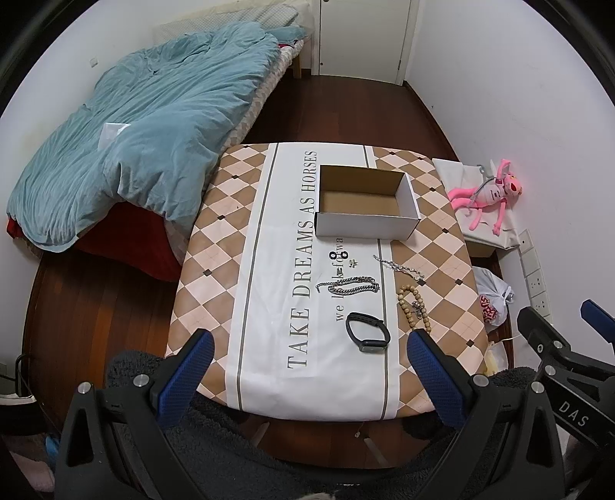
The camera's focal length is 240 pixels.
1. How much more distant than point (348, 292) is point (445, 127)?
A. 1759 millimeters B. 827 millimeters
B
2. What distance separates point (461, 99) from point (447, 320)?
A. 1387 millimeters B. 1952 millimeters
A
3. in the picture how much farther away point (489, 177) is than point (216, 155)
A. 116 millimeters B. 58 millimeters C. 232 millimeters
C
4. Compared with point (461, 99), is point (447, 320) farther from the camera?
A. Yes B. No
B
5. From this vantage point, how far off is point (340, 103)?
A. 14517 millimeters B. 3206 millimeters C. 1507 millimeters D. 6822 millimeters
C
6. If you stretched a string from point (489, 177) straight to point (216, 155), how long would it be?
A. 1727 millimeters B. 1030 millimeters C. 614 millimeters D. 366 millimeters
B
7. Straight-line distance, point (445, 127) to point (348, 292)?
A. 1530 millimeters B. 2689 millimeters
A
